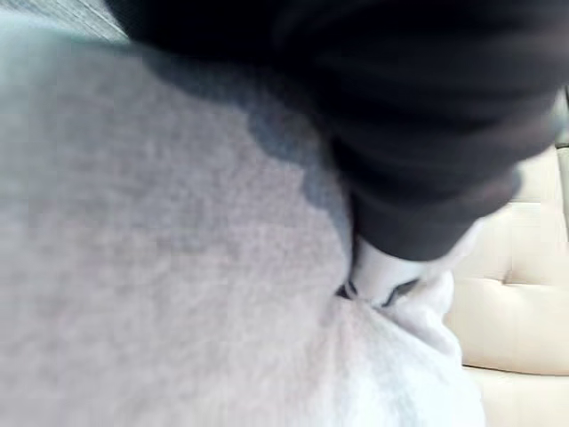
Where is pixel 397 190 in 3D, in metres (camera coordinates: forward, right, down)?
(0.060, 0.024, -0.007)

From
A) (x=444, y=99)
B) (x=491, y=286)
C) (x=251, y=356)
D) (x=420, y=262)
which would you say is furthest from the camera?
(x=491, y=286)

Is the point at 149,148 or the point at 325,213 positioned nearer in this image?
the point at 149,148

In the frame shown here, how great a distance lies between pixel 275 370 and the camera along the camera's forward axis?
64 millimetres

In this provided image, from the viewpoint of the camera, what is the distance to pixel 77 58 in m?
0.040

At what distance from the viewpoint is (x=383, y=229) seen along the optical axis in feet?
0.232

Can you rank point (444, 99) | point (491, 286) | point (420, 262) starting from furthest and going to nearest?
point (491, 286)
point (420, 262)
point (444, 99)

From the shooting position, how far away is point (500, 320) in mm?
589

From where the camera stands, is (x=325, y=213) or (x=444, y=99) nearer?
(x=444, y=99)

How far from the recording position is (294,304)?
68mm

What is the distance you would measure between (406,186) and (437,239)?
2.1 centimetres

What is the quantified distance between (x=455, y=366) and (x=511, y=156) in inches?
4.77

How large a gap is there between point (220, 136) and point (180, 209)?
17mm

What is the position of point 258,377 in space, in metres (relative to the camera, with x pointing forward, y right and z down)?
(0.060, -0.007, 0.035)

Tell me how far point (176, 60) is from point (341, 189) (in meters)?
0.046

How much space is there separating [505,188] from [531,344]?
74.2 centimetres

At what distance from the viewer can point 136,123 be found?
4.5cm

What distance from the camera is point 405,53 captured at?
0.036 m

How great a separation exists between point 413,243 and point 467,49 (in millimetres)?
48

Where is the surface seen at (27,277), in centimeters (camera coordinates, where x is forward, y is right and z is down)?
(3.5, -3.5, 0.7)

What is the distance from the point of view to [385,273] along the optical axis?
82mm

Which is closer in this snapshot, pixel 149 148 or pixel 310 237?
pixel 149 148

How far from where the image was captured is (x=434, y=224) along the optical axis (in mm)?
65
